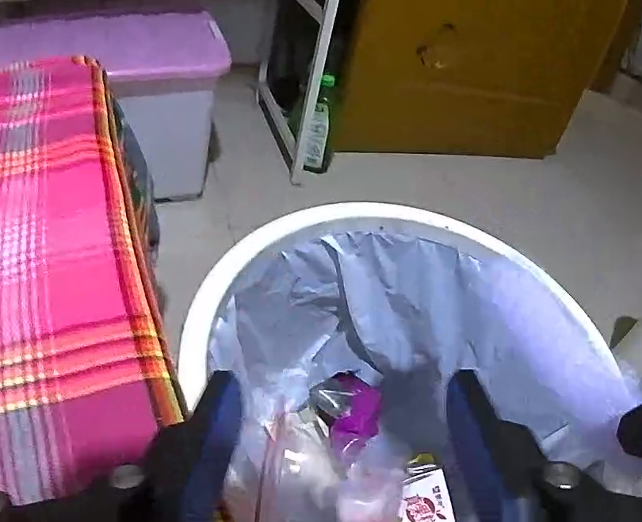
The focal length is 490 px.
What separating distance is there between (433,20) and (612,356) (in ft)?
3.30

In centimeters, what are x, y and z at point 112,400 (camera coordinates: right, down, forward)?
(-7.3, 4.8, 15.5)

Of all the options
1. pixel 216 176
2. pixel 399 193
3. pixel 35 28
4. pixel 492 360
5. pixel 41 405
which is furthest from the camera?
pixel 399 193

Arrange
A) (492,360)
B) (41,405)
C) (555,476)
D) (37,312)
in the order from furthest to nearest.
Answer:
1. (492,360)
2. (37,312)
3. (41,405)
4. (555,476)

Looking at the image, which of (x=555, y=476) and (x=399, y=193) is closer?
(x=555, y=476)

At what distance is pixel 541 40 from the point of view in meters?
1.16

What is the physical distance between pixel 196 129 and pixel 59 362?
78.5cm

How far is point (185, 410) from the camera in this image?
0.17 metres

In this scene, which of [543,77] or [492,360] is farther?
[543,77]

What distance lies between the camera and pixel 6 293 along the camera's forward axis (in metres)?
0.17

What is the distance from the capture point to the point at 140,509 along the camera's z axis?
0.07 metres

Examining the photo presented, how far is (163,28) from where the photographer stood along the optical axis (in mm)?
878

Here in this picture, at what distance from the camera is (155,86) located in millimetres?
770

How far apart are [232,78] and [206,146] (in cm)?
55.1

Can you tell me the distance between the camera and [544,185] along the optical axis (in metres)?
1.39

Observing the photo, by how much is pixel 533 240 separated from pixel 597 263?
20.4cm

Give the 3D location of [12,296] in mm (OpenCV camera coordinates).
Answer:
(-129, 15, 174)

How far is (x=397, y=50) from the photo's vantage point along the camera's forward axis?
42.02 inches

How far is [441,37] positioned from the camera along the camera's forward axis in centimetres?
107.4

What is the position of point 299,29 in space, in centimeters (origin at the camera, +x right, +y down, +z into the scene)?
(-5.8, -56.0, 109.0)

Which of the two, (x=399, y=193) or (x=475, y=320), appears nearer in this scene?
(x=475, y=320)

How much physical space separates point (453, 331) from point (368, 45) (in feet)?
2.92

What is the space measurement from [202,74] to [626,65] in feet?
8.96
